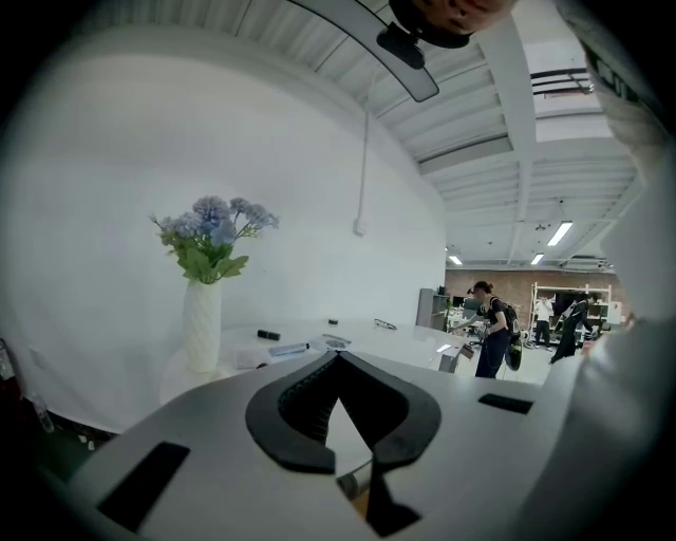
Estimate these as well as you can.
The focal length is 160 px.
[INFO] the surface at <339, 184> z distance from camera: 897 millimetres
[INFO] farther from viewpoint the surface at <370, 268> vs the surface at <293, 134>: The surface at <370, 268>
[INFO] depth reading for the white vase @ <201, 323>: 223 millimetres
[INFO] measured depth of the surface at <471, 254>: 4042 millimetres
[INFO] the surface at <231, 207> camera range: 230 millimetres
